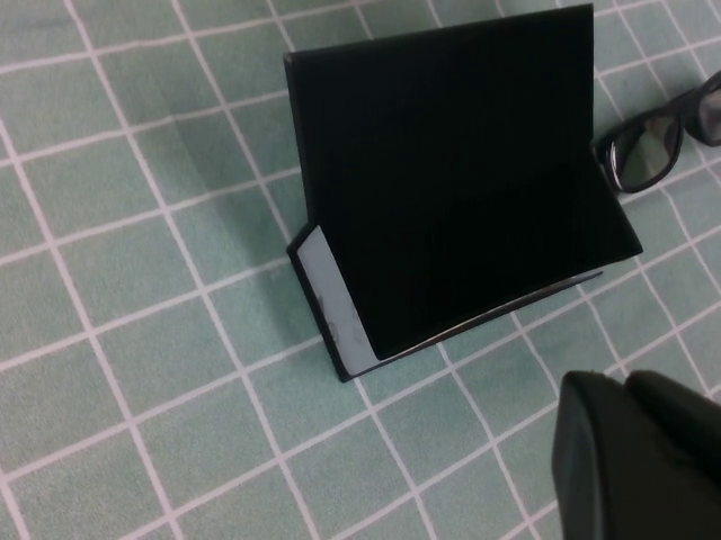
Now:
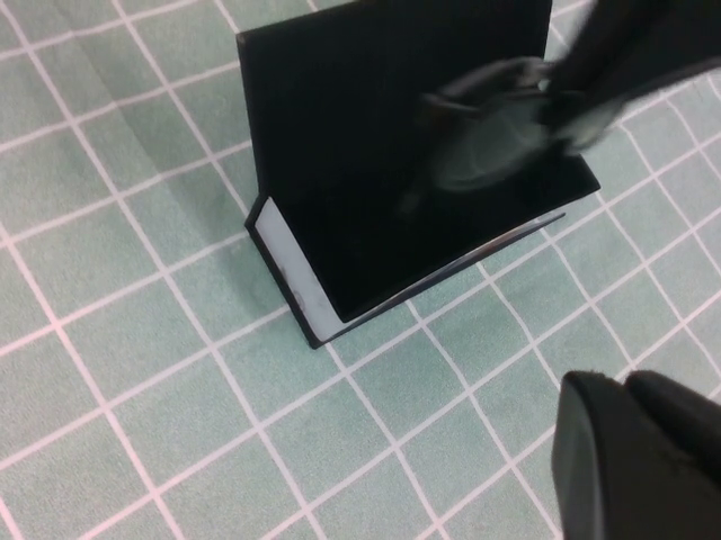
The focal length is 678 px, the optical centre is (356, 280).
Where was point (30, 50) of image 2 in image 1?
[94, 55]
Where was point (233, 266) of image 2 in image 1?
[271, 291]
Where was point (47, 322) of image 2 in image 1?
[82, 329]
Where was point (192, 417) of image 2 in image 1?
[215, 441]
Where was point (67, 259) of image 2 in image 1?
[108, 267]
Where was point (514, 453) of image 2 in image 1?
[532, 511]
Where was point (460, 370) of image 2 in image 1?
[485, 420]
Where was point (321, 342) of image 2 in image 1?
[351, 376]
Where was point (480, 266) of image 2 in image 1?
[514, 315]
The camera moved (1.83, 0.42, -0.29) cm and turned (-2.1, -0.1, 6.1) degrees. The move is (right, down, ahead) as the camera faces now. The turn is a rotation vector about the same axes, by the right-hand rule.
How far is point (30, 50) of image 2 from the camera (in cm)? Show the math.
Match in image 1: (94, 55)
Lens distortion: small
Corrected for the turn = (94, 55) rotated by (2.1, 0.1, -6.1) degrees = (68, 57)
Disparity in x = 68 - 30 = 38 px
Pixels from centre = 68 - 356 = -288 px
Depth = (focal length * move right - pixels from centre * move ahead) / disparity = (678 * 1.83 - (-288) * (-0.29)) / 38 = (1240.74 - 83.52) / 38 = 1157.22 / 38 = 30.5 cm
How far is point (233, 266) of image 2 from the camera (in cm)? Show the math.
Match in image 1: (271, 291)
Lens distortion: small
Corrected for the turn = (271, 291) rotated by (2.1, 0.1, -6.1) degrees = (273, 275)
Disparity in x = 273 - 233 = 40 px
Pixels from centre = 273 - 356 = -83 px
Depth = (focal length * move right - pixels from centre * move ahead) / disparity = (678 * 1.83 - (-83) * (-0.29)) / 40 = (1240.74 - 24.07) / 40 = 1216.67 / 40 = 30.4 cm
